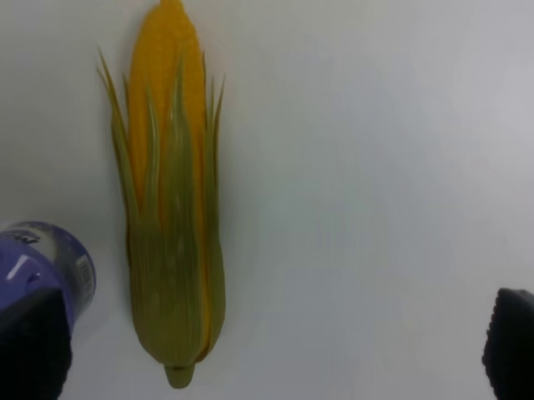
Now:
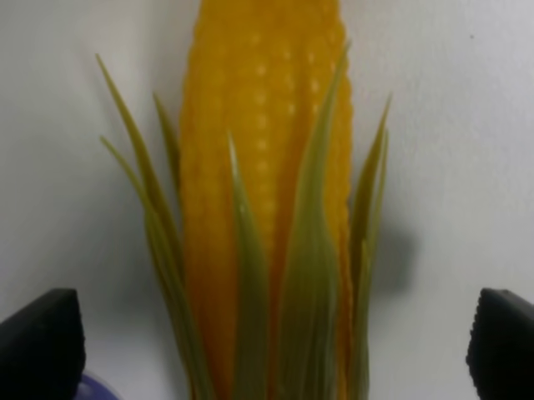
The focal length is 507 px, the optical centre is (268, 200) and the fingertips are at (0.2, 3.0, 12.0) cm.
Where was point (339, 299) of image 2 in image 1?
[195, 162]
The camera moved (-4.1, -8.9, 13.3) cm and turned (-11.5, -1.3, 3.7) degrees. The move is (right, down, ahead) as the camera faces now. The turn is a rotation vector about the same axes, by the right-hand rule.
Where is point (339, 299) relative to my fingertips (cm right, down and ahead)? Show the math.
In image 1: (195, 162)
Lens distortion: small
With the camera's turn undone = (195, 162) rotated by (11.5, 1.3, -3.7) degrees = (199, 62)
Parallax in y = 62 − 299 = -237 px
Pixels from centre = 62 − 200 = -138 px
Depth = (focal length × move down − pixels from centre × move ahead) / parallax = (507 × (-8.9) − (-138) × 13.3) / (-237) = (-4512.3 − (-1835.4)) / (-237) = -2676.9 / (-237) = 11.3 cm
Right of the camera = (x − centre x) × depth / focal length = (339 − 268) × 11.3 / 507 = 1.6 cm
Down from the camera = (y − centre y) × depth / focal length = (299 − 200) × 11.3 / 507 = 2.2 cm
From the fingertips = (right, down, depth) − fingertips = (1.6, 2.2, 11.3) − (0.2, 3.0, 12.0) = (1.4, -0.8, -0.7) cm
Between the fingers? maybe
